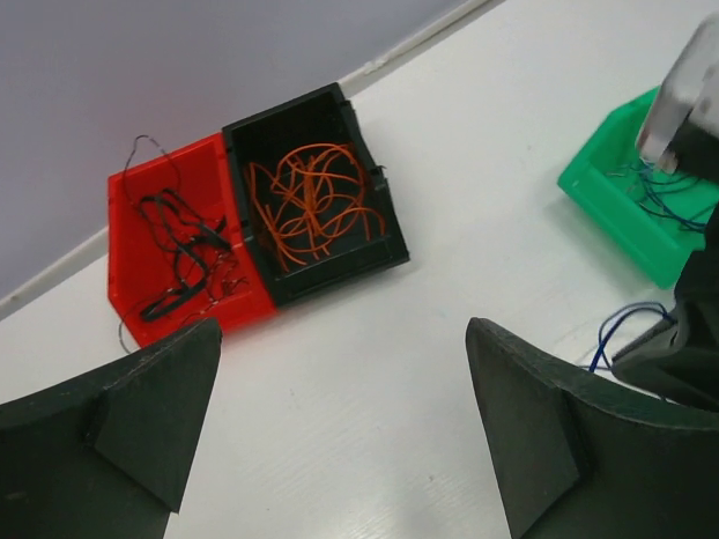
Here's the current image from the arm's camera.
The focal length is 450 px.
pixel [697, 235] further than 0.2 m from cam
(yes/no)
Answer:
Yes
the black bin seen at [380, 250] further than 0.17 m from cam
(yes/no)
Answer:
Yes
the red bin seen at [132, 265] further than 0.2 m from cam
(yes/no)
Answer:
Yes
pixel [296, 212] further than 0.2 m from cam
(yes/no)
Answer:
Yes
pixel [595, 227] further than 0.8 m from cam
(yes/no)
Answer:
No
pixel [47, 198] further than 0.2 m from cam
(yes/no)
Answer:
Yes
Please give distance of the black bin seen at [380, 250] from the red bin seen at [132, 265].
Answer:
0.217 m or so.
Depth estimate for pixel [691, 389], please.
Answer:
0.198 m from the camera.
